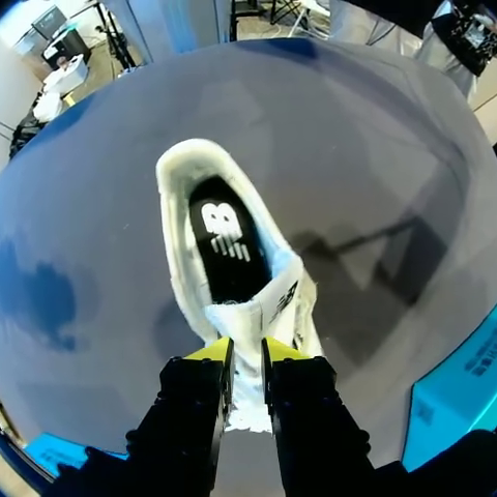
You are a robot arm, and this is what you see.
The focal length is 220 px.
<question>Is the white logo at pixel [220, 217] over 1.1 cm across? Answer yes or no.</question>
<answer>Yes.</answer>
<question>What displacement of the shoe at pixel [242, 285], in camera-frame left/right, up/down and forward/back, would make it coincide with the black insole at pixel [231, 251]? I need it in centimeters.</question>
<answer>1.0 to the left, 3.1 up and 0.4 back</answer>
